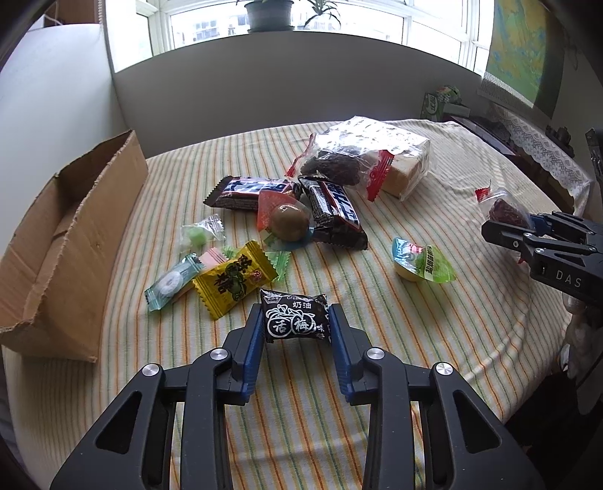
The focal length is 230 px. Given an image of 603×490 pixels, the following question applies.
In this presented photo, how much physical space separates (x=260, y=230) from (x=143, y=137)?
69.8 cm

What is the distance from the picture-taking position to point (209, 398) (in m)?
0.054

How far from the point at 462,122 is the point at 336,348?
0.996 metres

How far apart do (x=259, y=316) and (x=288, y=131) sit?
27.5cm

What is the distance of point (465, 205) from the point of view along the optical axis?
19.5 cm

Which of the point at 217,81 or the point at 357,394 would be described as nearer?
the point at 357,394

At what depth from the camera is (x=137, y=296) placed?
0.133m

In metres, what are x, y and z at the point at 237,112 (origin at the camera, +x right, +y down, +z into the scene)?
(-0.185, -0.428, 0.609)

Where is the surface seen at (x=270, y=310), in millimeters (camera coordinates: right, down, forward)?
(-13, 28, 107)

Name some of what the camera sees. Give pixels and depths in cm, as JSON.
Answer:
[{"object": "striped desk", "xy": [433, 320], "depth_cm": 12.2}, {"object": "black plum candy", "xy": [294, 320], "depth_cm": 10.4}]

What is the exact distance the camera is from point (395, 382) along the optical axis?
0.060 meters

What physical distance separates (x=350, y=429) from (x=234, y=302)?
3.76 inches

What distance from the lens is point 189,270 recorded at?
0.137 meters

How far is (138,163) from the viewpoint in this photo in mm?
212

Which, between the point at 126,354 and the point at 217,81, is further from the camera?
the point at 217,81

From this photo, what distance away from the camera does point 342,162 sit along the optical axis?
17.4 centimetres

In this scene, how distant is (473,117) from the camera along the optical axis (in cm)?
71.6

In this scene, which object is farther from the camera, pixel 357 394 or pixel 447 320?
pixel 447 320
